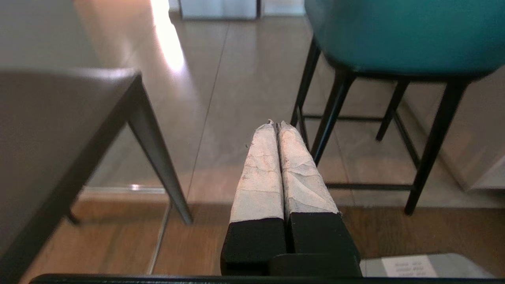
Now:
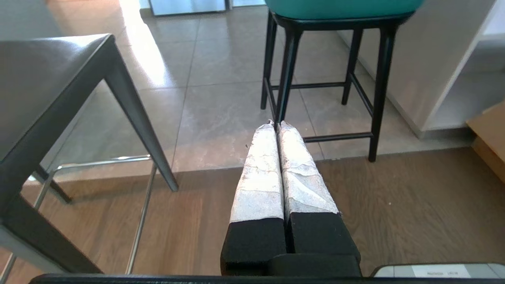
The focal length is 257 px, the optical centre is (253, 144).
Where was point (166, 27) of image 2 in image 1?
[194, 30]
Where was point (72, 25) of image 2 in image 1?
[99, 21]
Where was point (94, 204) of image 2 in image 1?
[103, 230]
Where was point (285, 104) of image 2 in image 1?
[321, 149]
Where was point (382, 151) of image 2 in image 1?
[422, 203]
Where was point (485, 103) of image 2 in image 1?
out of view
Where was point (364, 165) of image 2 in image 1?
[400, 217]
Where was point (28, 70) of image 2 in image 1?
[37, 120]
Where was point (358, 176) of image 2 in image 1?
[392, 231]
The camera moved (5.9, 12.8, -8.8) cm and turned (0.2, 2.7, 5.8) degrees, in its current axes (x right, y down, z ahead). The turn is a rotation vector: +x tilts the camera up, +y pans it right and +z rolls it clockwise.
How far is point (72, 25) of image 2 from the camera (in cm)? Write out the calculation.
In image 1: (99, 21)
Lens distortion: small
Corrected for the turn = (99, 21) rotated by (-0.2, -2.7, -5.8) degrees = (70, 36)
Disparity in y = 36 - 25 = 11 px
Pixels from centre = 36 - 144 = -108 px
Depth = (focal length × move down - pixels from centre × move ahead) / disparity = (257 × 12.8 - (-108) × (-8.8)) / 11 = (3289.6 - 950.4) / 11 = 2339.2 / 11 = 212.7 cm
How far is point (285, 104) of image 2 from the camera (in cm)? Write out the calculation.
In image 1: (321, 149)
Lens distortion: small
Corrected for the turn = (321, 149) rotated by (-0.2, -2.7, -5.8) degrees = (308, 144)
Disparity in y = 144 - 104 = 40 px
Pixels from centre = 144 - 144 = 0 px
Depth = (focal length × move down - pixels from centre × move ahead) / disparity = (257 × 12.8 - 0 × (-8.8)) / 40 = (3289.6 - 0) / 40 = 3289.6 / 40 = 82.2 cm
